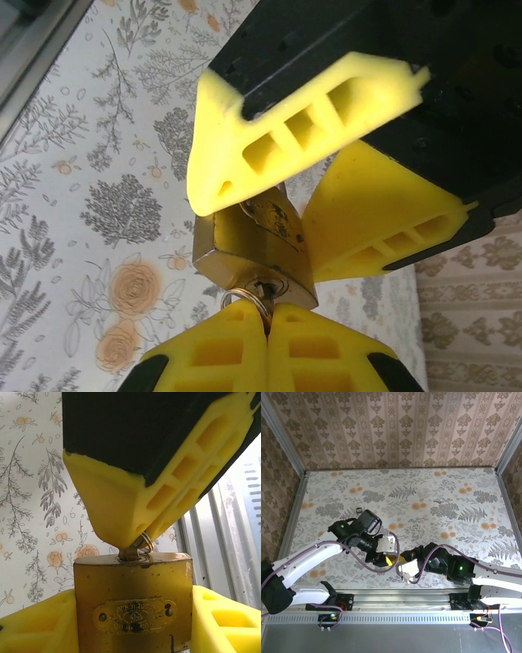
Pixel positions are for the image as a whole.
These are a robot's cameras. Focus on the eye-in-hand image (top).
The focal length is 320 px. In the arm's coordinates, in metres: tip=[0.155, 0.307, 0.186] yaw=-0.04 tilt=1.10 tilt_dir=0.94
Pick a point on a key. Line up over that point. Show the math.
Key: pixel (262, 291)
Spot straight below the gripper: (65, 325)
Offset right in the picture ≈ -0.006 m (as if seen from straight overhead; perspective puts the point's pixel right of the landing spot)
Offset up in the picture ≈ 0.007 m
Picture right, in the arm's axes = (cos(yaw), sin(yaw)) = (cos(-0.04), sin(-0.04)) = (0.999, -0.040)
Picture up, in the arm's axes = (-sin(yaw), cos(yaw)) = (0.040, 0.999)
Move = offset right × picture right + offset up × picture up = -0.006 × (0.999, -0.040) + 0.007 × (0.040, 0.999) = (-0.006, 0.007) m
Target = tip + move = (0.155, 0.307) + (-0.006, 0.007) = (0.149, 0.314) m
Distance to move = √((-0.006)² + 0.007²) = 0.009 m
Lined up to begin with (within 0.02 m)? 0.009 < 0.02, so yes
